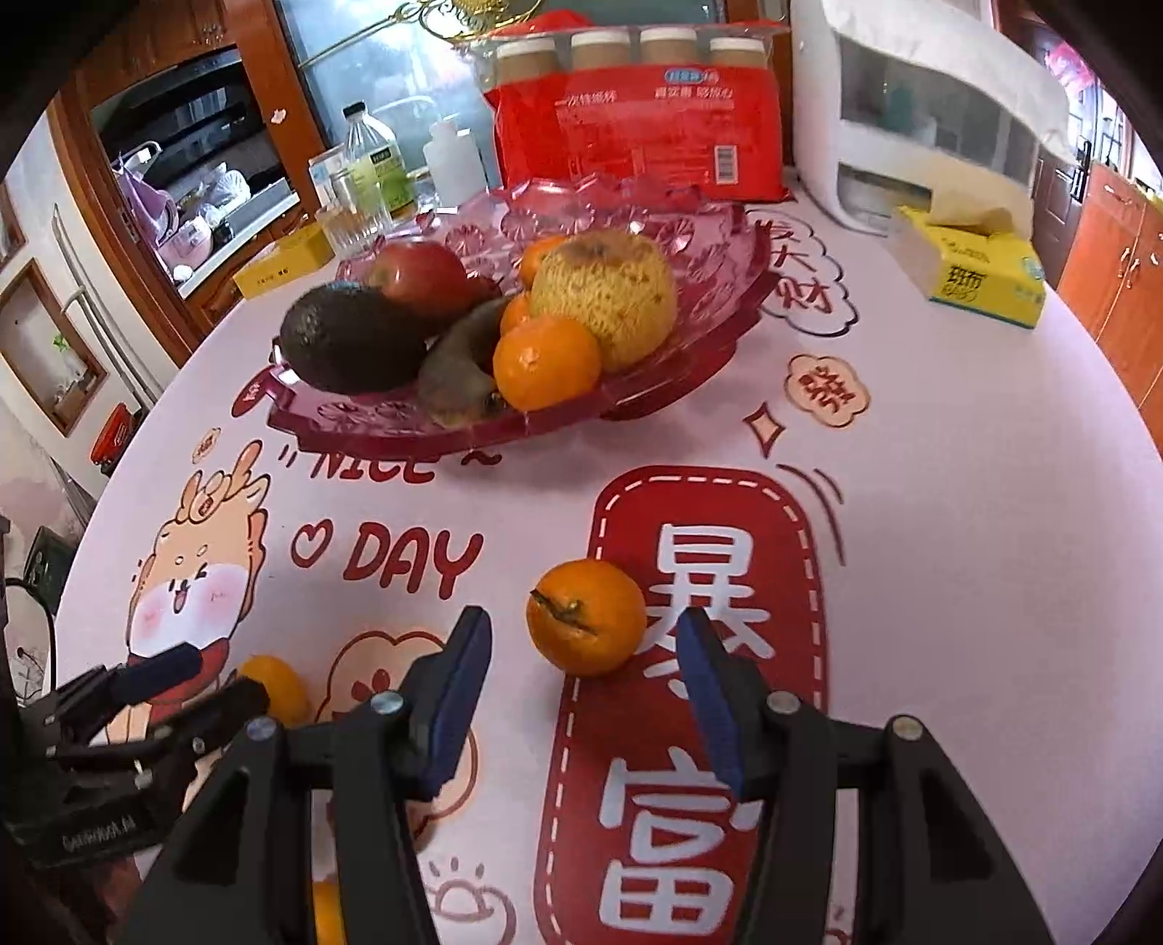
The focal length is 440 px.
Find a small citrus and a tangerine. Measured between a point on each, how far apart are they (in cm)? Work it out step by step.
Small citrus: at (280, 688), depth: about 13.8 cm
Tangerine: at (586, 616), depth: about 12.9 cm
Difference across the image: about 13.0 cm
Depth difference = 13.8 - 12.9 = 0.9 cm
Straight-line distance = sqrt(difference across the image^2 + depth difference^2) = sqrt(13.0^2 + 0.9^2) = 13.0 cm
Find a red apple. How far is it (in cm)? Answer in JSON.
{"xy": [422, 273], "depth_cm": 20.5}
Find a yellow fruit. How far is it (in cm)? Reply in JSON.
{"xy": [608, 295], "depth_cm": 16.1}
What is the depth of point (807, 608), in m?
0.149
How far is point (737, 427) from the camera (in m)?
0.200
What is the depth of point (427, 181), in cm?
42.1
